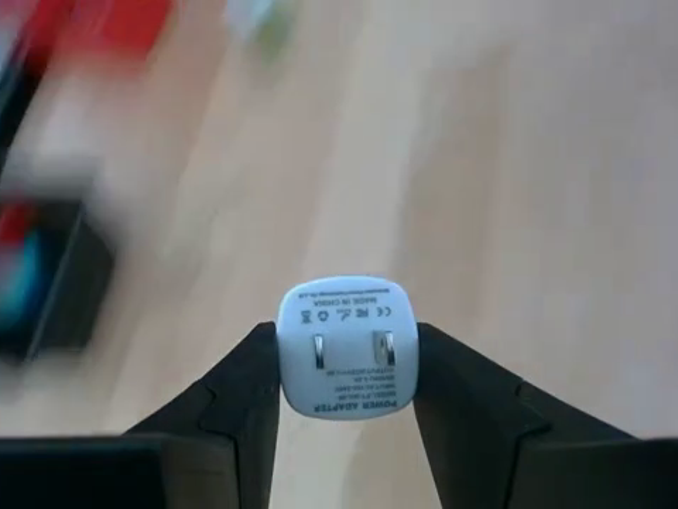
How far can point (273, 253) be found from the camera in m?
0.261

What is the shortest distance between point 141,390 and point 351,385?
195mm

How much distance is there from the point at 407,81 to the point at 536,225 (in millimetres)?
116

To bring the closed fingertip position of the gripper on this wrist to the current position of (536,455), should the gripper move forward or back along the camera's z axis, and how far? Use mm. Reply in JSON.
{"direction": "back", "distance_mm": 52}

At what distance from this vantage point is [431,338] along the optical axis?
0.097 m

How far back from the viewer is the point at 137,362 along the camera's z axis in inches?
9.92

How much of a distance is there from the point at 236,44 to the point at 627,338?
11.66 inches

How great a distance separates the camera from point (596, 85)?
0.858ft

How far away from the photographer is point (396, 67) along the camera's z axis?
0.290 meters

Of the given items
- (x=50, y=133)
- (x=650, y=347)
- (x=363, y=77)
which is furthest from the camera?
(x=50, y=133)

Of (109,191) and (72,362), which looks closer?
(72,362)

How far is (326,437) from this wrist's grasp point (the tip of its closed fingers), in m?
0.132

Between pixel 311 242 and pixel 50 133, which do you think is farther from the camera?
pixel 50 133

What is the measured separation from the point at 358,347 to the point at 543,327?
0.159m

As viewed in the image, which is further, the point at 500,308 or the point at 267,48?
the point at 267,48

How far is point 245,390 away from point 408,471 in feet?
0.551

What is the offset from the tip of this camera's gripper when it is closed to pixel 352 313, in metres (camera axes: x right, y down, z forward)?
(0.002, -0.008, -0.014)

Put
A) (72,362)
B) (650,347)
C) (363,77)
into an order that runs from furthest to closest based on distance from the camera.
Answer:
(363,77)
(72,362)
(650,347)

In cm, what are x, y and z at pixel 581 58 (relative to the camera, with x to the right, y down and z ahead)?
(13.5, -11.0, 26.9)

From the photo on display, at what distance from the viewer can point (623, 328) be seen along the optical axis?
8.58 inches

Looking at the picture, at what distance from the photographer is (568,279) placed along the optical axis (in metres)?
0.229

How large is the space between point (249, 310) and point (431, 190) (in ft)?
0.396

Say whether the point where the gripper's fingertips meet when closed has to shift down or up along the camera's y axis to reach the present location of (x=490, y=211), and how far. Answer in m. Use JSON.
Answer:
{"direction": "up", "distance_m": 0.043}

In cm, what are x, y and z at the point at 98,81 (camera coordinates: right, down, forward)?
(-18.5, -13.3, 33.5)

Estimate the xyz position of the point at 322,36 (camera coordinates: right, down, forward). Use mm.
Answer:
(-12, -147, 310)

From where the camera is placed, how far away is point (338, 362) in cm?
9.4

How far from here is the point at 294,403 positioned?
0.093 metres
